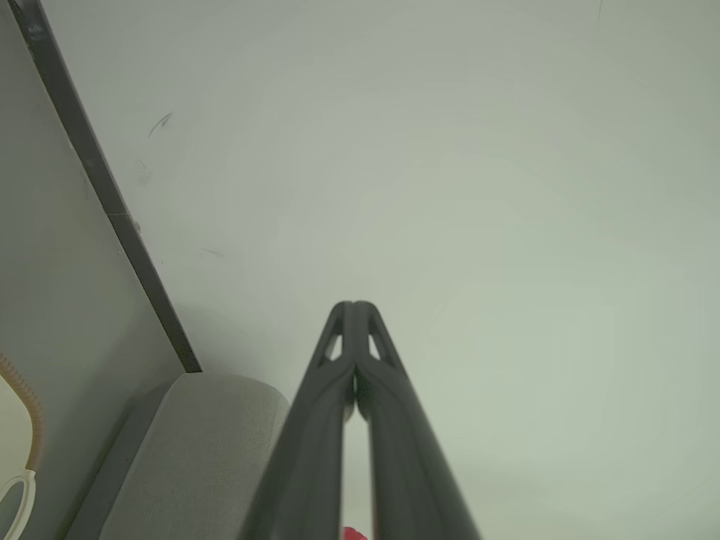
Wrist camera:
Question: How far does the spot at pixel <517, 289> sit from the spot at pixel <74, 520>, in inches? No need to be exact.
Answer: About 36 inches apart.

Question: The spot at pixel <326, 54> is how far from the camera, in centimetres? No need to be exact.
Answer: It's roughly 58 centimetres from the lens.

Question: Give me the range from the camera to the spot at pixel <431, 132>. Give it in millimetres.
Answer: It's 627 millimetres away.

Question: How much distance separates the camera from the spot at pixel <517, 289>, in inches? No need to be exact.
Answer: 28 inches, roughly.

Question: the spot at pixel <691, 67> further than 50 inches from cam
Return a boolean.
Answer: false

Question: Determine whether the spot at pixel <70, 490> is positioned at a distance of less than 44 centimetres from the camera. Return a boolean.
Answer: false

